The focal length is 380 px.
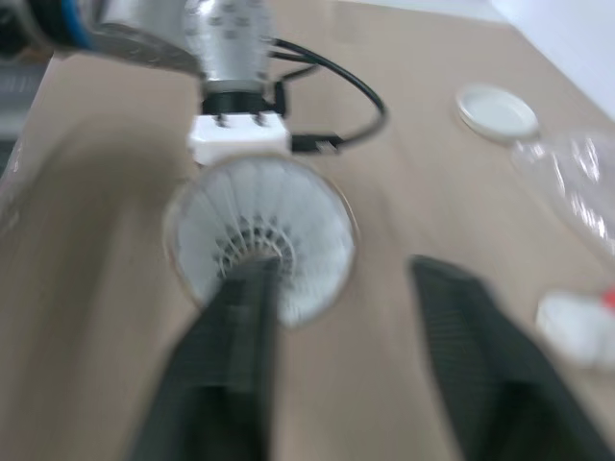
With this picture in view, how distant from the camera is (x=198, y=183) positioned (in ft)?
0.542

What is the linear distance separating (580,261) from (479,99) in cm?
25.6

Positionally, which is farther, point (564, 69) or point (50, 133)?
point (564, 69)

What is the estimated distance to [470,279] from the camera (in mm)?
81

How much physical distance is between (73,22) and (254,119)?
0.146 m

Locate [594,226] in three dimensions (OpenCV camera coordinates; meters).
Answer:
(0.301, -0.006, 0.392)

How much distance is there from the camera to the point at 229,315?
6.7 centimetres

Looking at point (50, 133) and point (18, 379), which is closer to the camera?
point (18, 379)

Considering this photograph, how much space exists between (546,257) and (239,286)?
37.3 centimetres

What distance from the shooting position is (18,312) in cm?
23.8

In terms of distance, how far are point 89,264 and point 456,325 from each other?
270 millimetres

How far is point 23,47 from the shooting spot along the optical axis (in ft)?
0.839

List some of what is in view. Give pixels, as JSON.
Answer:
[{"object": "white shuttlecock", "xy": [257, 240]}]

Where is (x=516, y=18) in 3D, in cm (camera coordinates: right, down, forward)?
(39.6, -40.8, 71.1)

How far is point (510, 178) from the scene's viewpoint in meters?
0.424

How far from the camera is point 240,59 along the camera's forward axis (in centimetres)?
23.9

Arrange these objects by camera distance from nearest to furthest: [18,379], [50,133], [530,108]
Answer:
[18,379]
[50,133]
[530,108]

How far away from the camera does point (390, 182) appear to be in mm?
380
